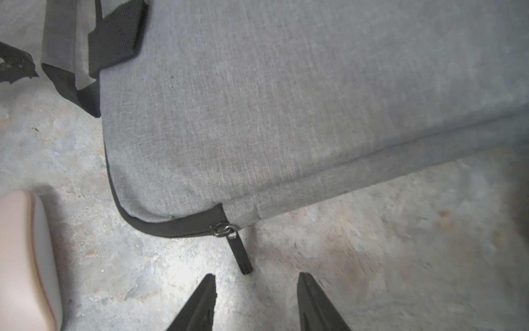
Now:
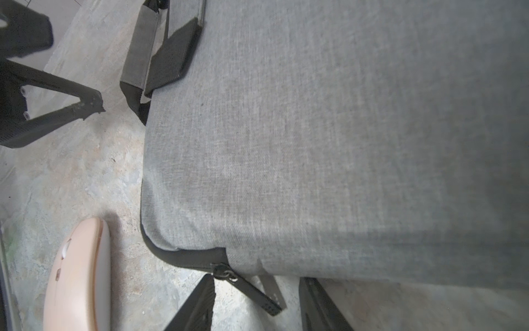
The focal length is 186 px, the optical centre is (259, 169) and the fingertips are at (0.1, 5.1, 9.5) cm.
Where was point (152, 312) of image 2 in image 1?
[113, 267]
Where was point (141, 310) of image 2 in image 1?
[99, 269]
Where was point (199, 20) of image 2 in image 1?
out of view
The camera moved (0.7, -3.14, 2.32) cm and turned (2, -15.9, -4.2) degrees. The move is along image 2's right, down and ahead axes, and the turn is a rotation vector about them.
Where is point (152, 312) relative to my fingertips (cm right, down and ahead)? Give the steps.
Same point in image 1: (113, 267)
Lens distortion: small
Without the rotation = (113, 267) rotated by (-2, 15.9, 4.2) degrees = (176, 252)
Shift in y = 252 − 312 = -60 px
Pixels from centre = 252 − 169 = 83 px
Depth = (focal length × move down − pixels from centre × move ahead) ÷ shift = (186 × (-3.14) − 83 × 2.32) ÷ (-60) = (-584.04 − 192.56) ÷ (-60) = -776.6 ÷ (-60) = 12.9 cm
Right of the camera ≈ -7.5 cm
Down from the camera ≈ 9.3 cm
From the fingertips = (right, down, depth) − fingertips = (-7.5, 9.3, 12.9) − (0.1, 5.1, 9.5) = (-7.6, 4.2, 3.4) cm
Would closing now pinch that exact spot? no
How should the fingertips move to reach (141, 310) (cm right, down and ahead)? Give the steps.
Same point in image 1: (99, 269)
Lens distortion: small
Without the rotation = (99, 269) rotated by (-2, 15.9, 4.2) degrees = (166, 251)
Shift in y = 251 − 310 = -59 px
Pixels from centre = 251 − 169 = 82 px
Depth = (focal length × move down − pixels from centre × move ahead) ÷ shift = (186 × (-3.14) − 82 × 2.32) ÷ (-59) = (-584.04 − 190.24) ÷ (-59) = -774.28 ÷ (-59) = 13.1 cm
Right of the camera ≈ -8.4 cm
Down from the camera ≈ 9.3 cm
From the fingertips = (right, down, depth) − fingertips = (-8.4, 9.3, 13.1) − (0.1, 5.1, 9.5) = (-8.5, 4.2, 3.6) cm
Would closing now pinch that exact spot? no
